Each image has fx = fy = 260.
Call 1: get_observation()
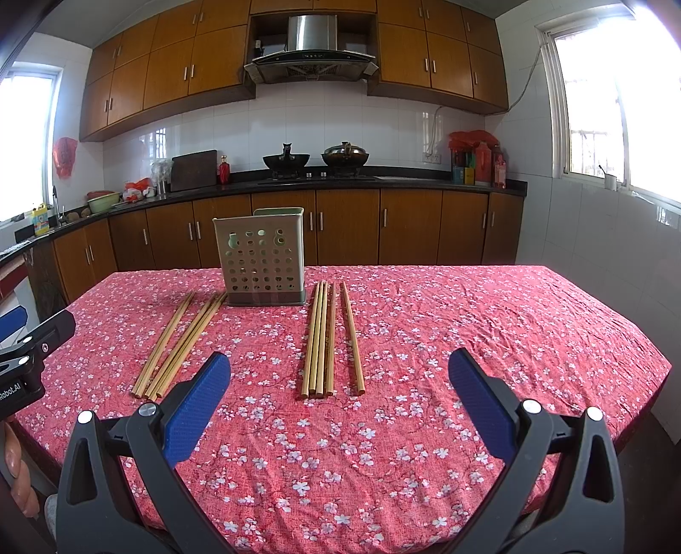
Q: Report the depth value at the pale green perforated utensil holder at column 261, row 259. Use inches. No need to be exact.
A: 15 inches
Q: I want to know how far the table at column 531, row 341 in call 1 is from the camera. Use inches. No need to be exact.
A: 12 inches
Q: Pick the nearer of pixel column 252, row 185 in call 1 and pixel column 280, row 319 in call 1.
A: Pixel column 280, row 319 in call 1
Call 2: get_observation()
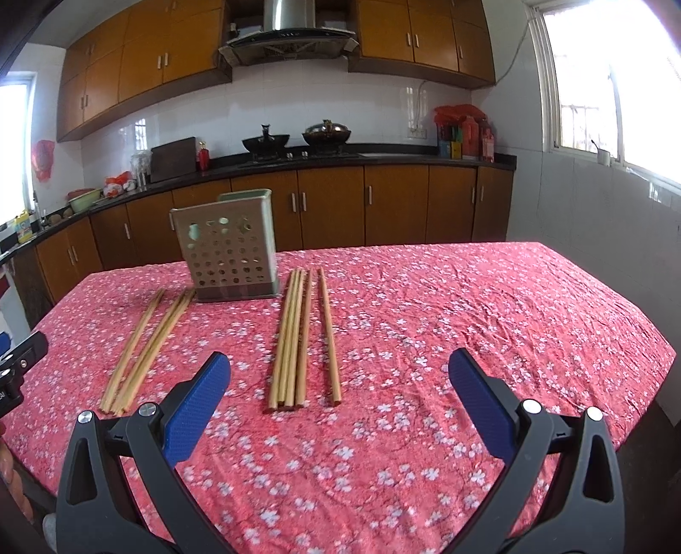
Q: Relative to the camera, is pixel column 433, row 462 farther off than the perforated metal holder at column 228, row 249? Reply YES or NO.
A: NO
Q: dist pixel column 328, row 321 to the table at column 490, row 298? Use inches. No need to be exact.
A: 9 inches
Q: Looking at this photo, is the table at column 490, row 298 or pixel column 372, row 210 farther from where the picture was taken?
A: Pixel column 372, row 210
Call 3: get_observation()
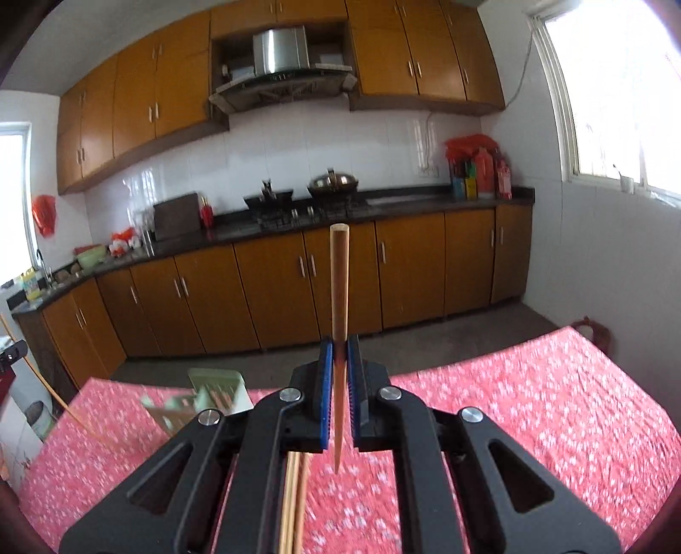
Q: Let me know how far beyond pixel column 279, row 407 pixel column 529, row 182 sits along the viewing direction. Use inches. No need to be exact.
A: 53 inches
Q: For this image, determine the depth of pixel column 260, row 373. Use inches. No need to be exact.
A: 56 inches
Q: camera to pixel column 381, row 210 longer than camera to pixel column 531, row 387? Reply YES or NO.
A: YES
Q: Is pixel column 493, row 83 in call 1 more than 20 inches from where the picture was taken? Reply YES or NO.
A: YES
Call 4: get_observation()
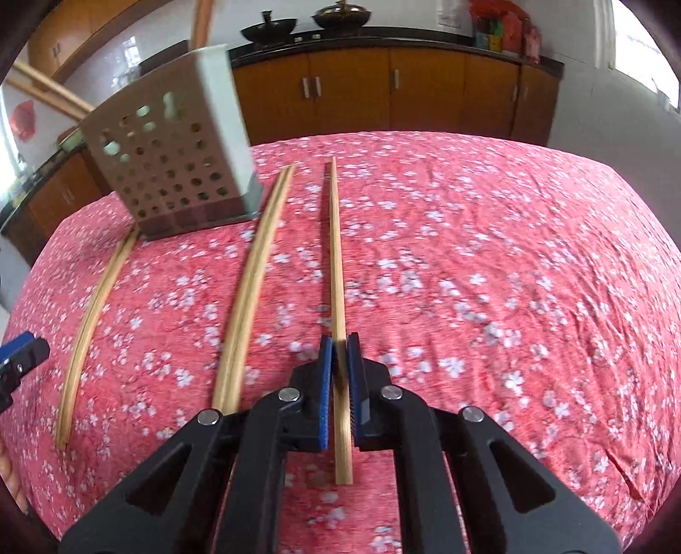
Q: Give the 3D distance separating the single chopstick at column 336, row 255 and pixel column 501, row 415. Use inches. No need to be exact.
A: 5 inches
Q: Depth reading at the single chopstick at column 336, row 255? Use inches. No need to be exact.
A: 7 inches
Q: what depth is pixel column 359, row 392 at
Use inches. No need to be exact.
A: 3 inches
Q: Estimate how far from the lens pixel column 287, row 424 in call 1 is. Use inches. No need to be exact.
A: 8 inches
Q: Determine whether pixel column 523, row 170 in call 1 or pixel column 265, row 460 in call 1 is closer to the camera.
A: Pixel column 265, row 460 in call 1
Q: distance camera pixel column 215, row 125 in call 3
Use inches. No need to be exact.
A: 54 inches
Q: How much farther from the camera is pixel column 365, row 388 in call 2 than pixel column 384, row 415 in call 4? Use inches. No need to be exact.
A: 6 inches
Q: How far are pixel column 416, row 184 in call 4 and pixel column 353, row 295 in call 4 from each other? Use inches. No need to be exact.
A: 5 inches
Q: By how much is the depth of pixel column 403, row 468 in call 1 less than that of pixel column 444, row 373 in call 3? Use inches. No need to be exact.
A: 10 inches
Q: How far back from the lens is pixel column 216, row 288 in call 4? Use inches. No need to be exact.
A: 6 inches
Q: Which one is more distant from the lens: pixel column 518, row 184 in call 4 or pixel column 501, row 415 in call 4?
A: Pixel column 518, row 184 in call 4
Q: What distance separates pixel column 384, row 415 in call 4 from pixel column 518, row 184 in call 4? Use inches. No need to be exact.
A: 11 inches
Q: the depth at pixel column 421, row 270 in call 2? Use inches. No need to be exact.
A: 17 inches
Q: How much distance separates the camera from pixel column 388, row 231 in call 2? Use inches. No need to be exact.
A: 64 inches
